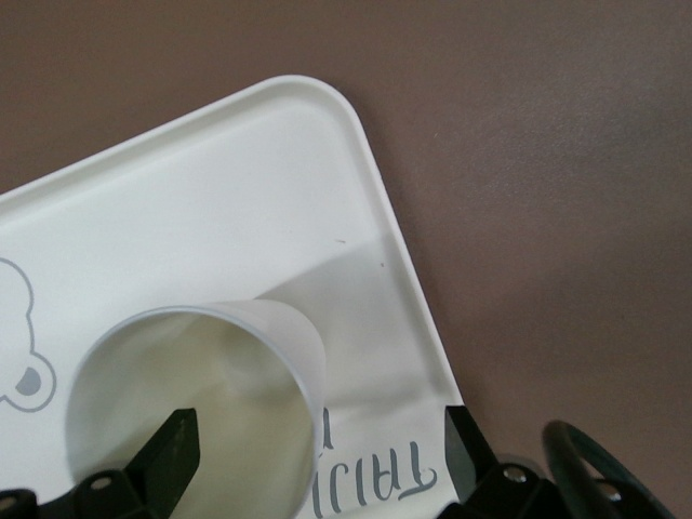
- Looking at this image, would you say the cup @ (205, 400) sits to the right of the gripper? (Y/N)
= N
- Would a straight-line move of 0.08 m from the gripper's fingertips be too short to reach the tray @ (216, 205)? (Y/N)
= Y
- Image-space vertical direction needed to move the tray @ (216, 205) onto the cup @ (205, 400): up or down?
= down
